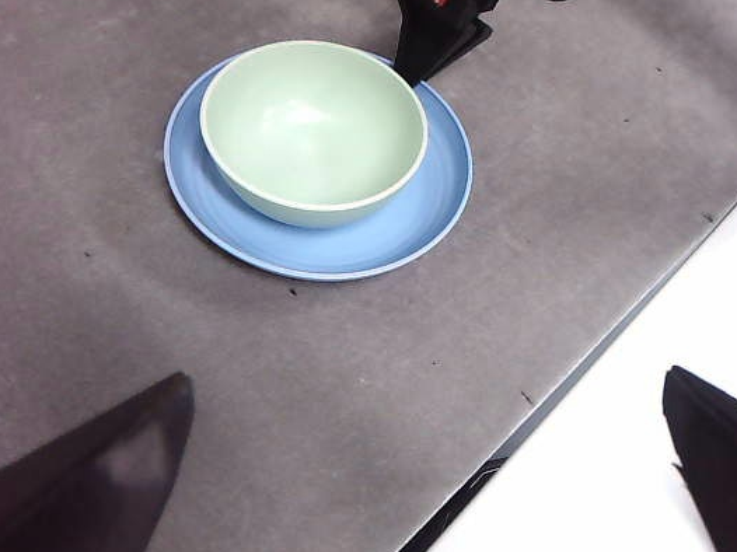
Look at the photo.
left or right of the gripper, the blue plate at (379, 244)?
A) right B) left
B

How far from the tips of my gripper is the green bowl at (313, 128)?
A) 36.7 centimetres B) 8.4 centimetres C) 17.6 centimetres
A

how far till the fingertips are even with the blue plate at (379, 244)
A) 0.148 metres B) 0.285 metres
B

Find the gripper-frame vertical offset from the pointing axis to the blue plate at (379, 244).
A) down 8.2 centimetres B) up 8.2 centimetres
A

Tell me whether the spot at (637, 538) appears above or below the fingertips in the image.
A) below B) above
A

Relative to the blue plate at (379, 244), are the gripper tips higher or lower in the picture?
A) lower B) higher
A

